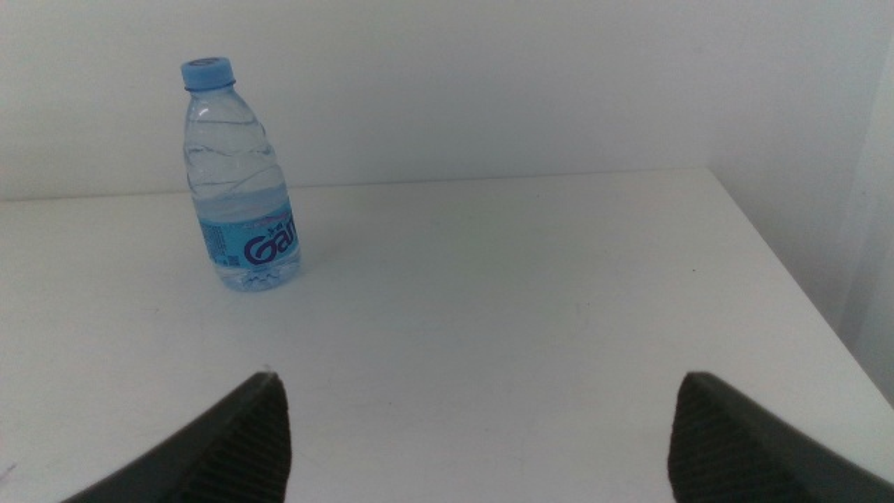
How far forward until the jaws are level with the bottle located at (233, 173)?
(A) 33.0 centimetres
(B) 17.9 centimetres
A

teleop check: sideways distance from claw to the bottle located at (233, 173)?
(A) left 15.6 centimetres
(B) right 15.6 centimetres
A

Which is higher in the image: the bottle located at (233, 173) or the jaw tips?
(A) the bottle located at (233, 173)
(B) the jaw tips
A

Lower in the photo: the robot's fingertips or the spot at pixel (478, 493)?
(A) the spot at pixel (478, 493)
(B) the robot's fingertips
A

